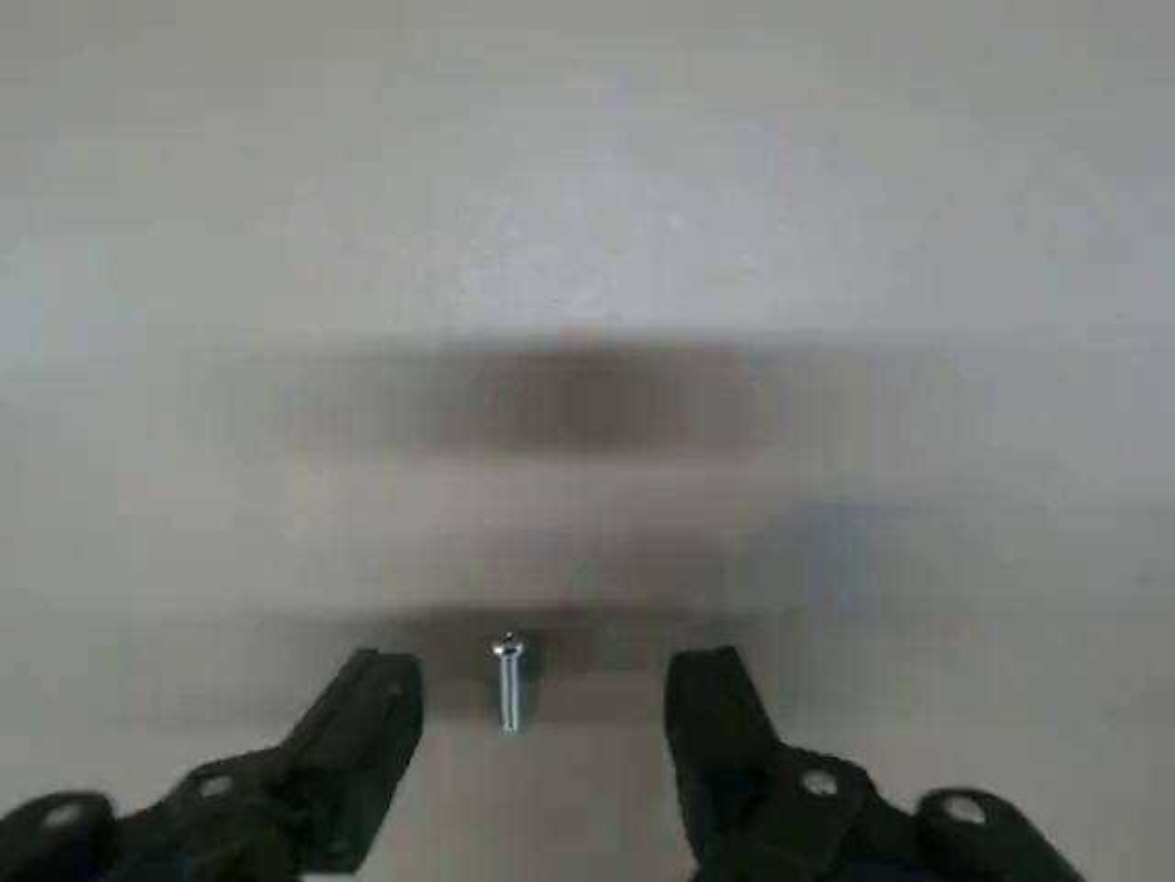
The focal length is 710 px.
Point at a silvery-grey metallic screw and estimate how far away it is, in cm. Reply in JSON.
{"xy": [511, 651], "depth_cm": 19.2}
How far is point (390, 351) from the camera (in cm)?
18.2
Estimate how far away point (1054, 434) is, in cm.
18.2
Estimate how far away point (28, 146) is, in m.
0.176
